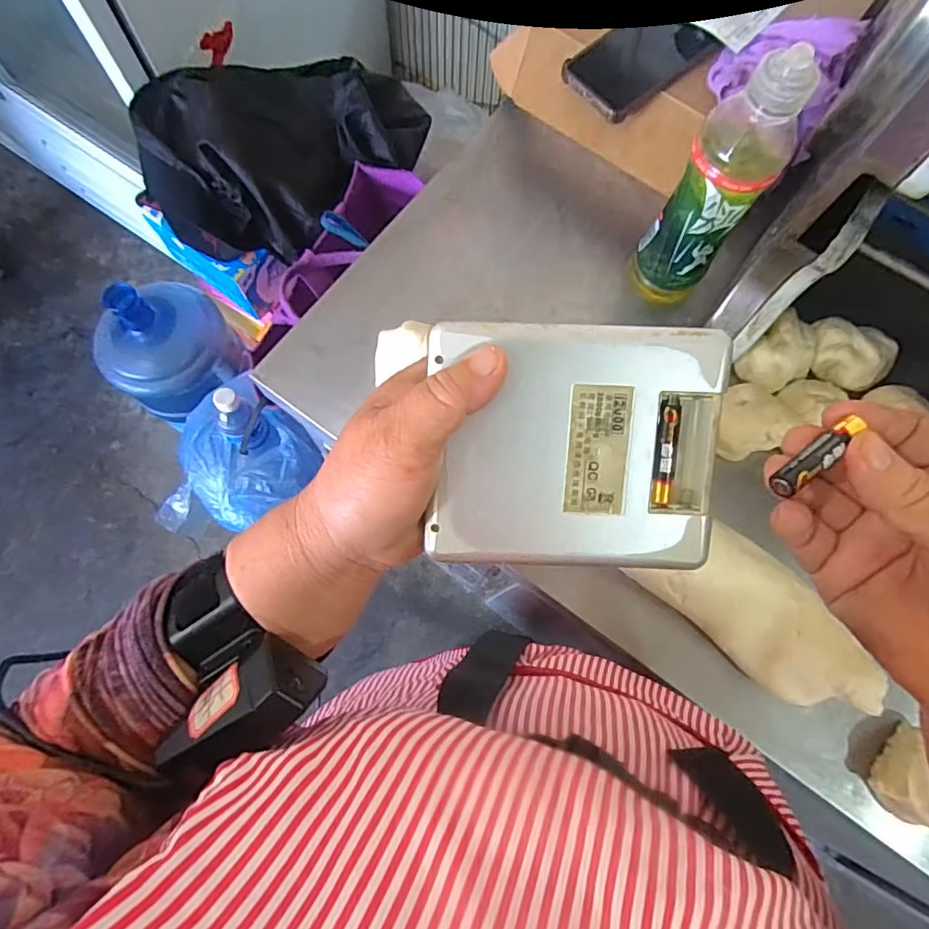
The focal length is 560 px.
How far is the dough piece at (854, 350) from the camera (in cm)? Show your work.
Edges: (814, 354), (898, 354)
True span ≈ 7.9 cm
Apparent span = 898 - 814 = 84 px
Depth = focal length * true span / apparent span = 560 * 7.9 / 84 = 52.7 cm
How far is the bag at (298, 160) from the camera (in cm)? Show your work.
Edges: (131, 124), (431, 124)
True span ≈ 41.9 cm
Apparent span = 431 - 131 = 300 px
Depth = focal length * true span / apparent span = 560 * 41.9 / 300 = 78.2 cm
